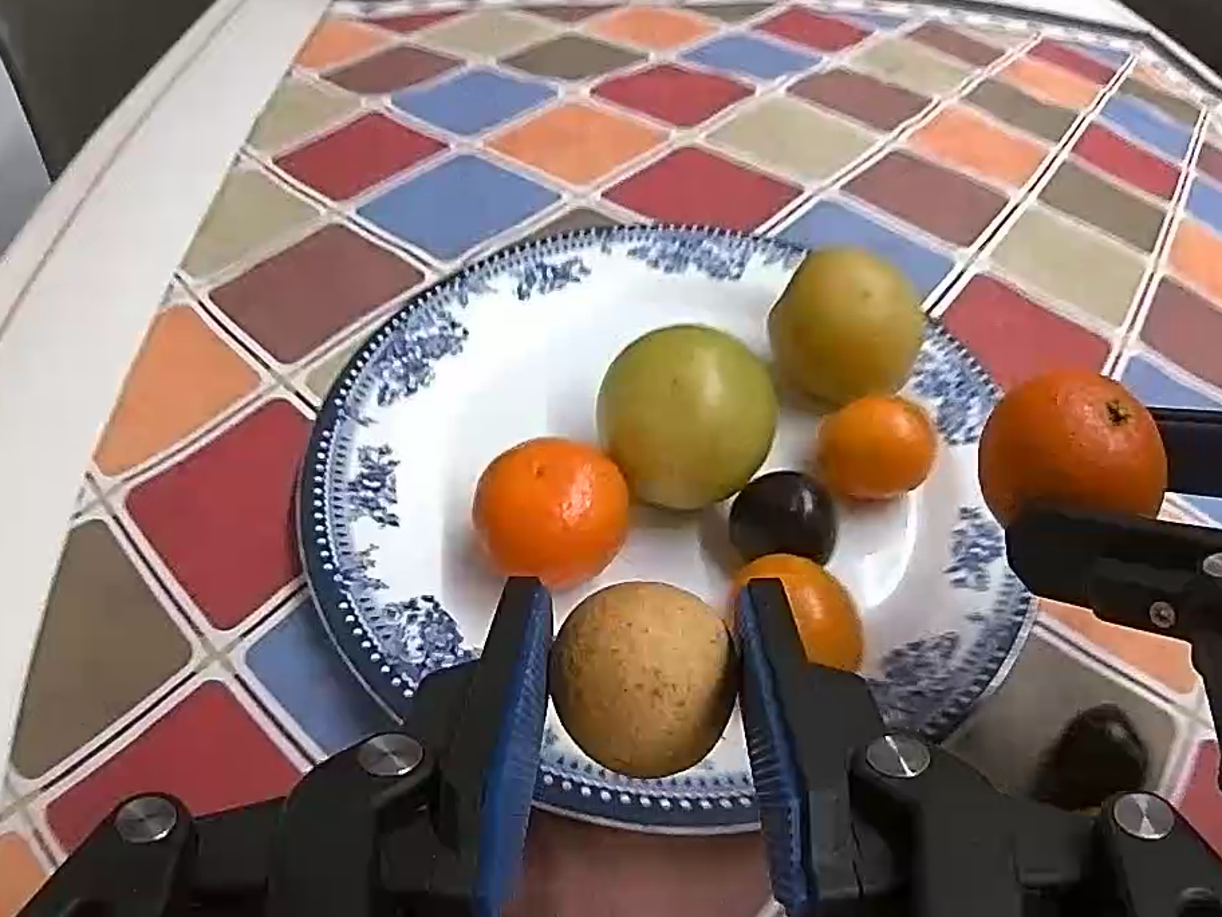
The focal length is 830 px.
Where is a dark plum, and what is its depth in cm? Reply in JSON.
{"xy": [783, 516], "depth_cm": 20.7}
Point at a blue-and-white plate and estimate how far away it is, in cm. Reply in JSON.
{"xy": [385, 476], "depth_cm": 22.8}
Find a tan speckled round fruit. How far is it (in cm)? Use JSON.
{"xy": [642, 677], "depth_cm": 10.2}
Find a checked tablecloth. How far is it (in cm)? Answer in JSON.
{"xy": [626, 178], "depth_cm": 36.3}
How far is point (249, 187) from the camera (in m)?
0.356
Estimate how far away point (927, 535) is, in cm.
22.6
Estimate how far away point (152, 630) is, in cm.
19.7
